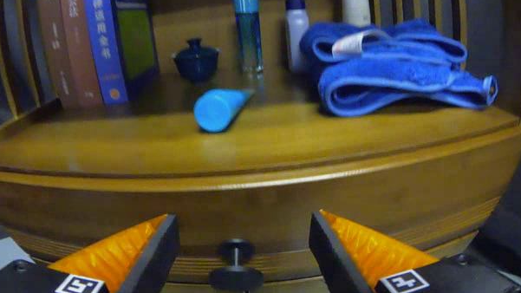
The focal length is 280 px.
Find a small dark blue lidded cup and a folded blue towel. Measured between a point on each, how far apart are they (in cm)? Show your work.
Small dark blue lidded cup: pixel (196, 61), depth ≈ 38.9 cm
Folded blue towel: pixel (396, 68), depth ≈ 20.5 cm
Gap across the image ≈ 19.3 cm
Depth gap = 38.9 - 20.5 = 18.4 cm
Total distance = √(gap across the image² + depth gap²) = √(19.3² + 18.4²) = 26.7 cm
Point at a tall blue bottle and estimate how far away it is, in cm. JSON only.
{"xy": [248, 29], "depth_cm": 39.9}
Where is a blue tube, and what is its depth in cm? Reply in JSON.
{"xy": [220, 109], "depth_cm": 22.4}
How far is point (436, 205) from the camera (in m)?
0.16
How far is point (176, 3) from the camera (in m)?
0.48
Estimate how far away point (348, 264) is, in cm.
8.4
